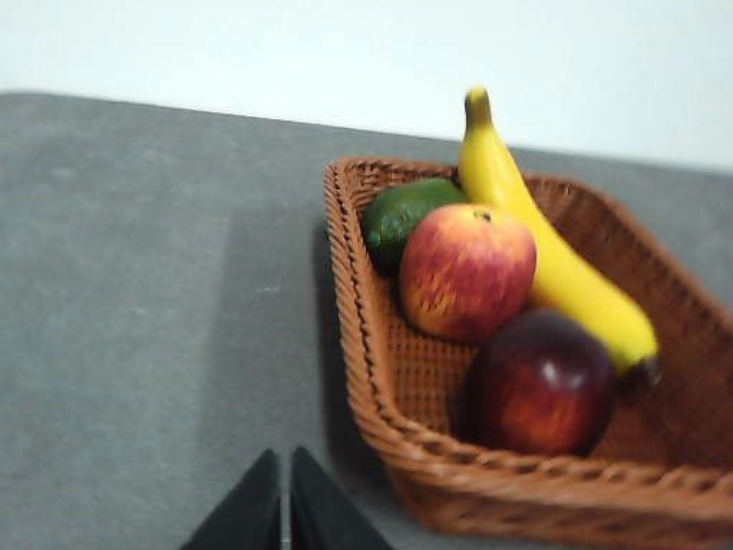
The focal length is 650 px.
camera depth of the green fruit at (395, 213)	39 centimeters.
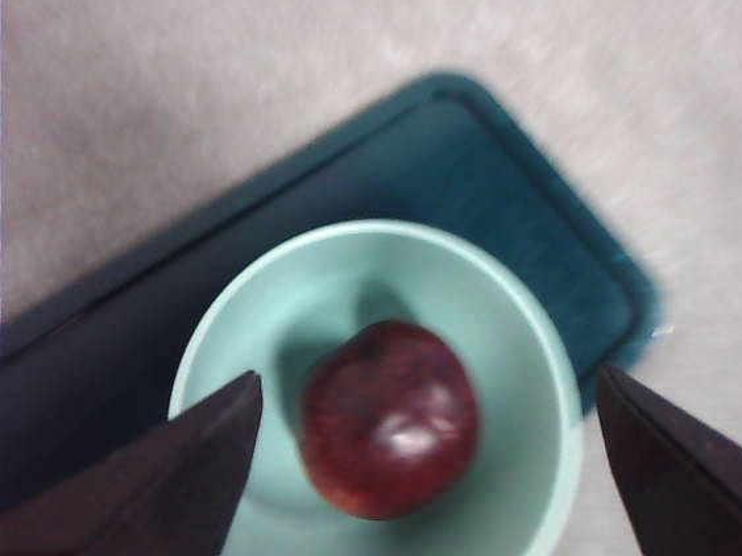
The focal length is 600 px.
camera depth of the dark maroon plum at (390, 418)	18 centimeters.
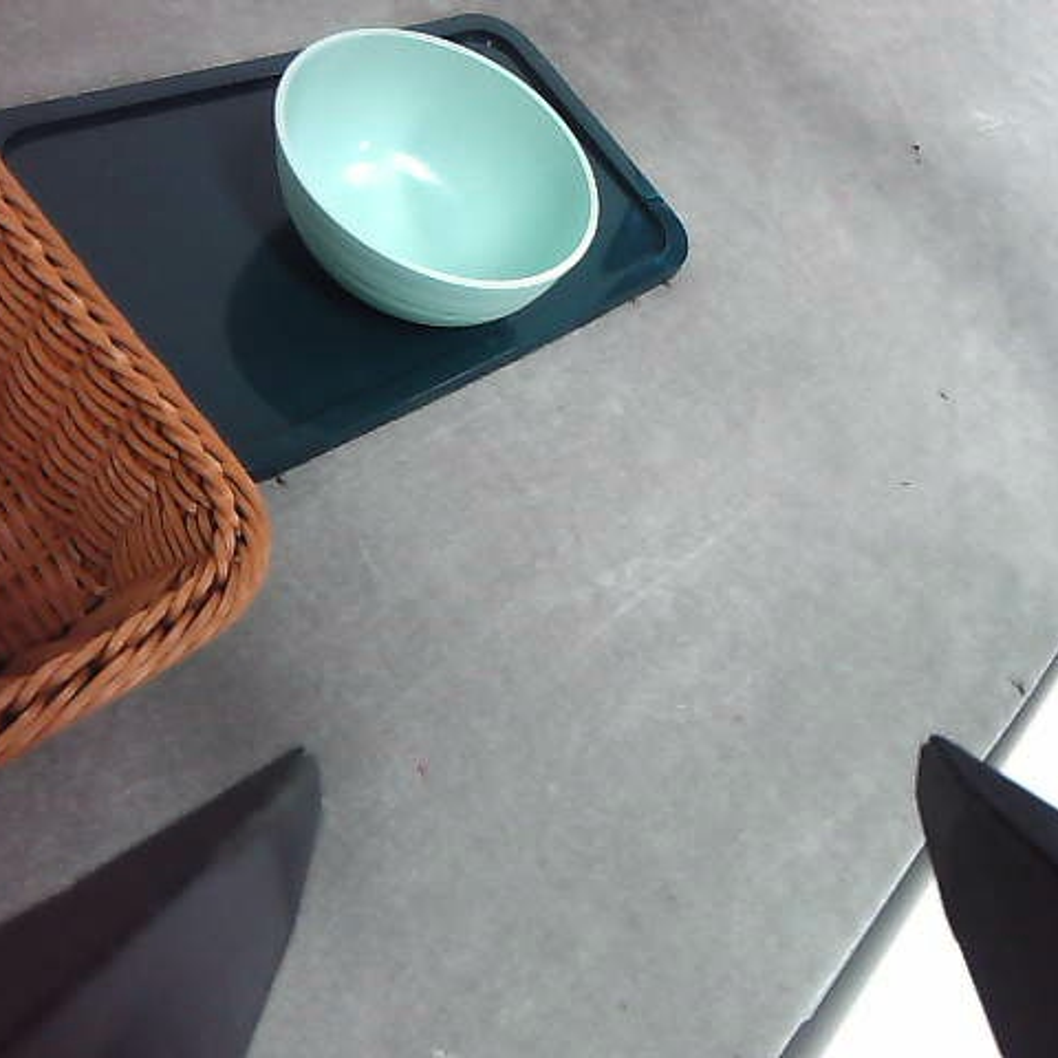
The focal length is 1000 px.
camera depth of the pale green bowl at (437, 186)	43 centimeters.
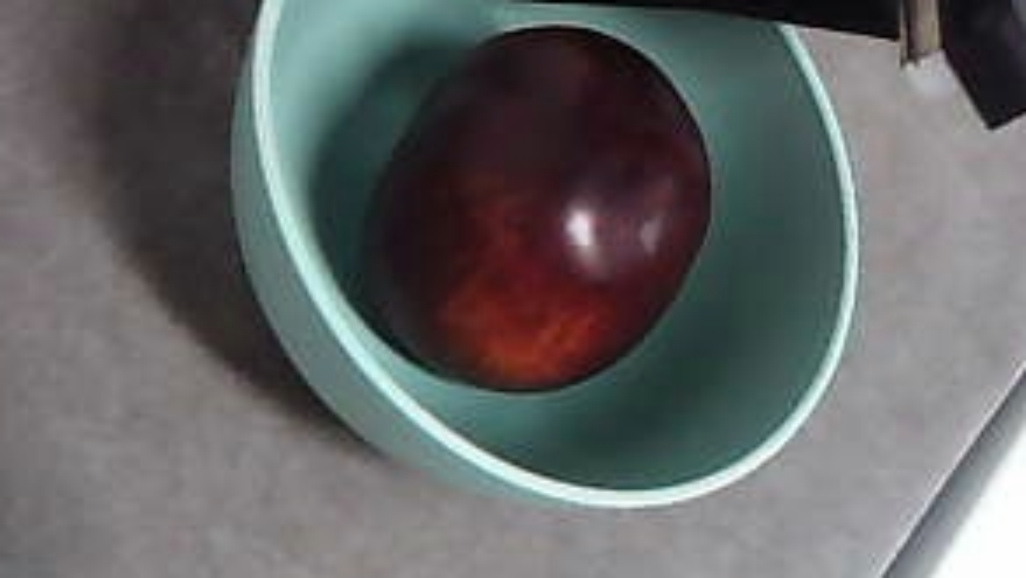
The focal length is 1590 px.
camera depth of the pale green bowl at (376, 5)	30 centimeters.
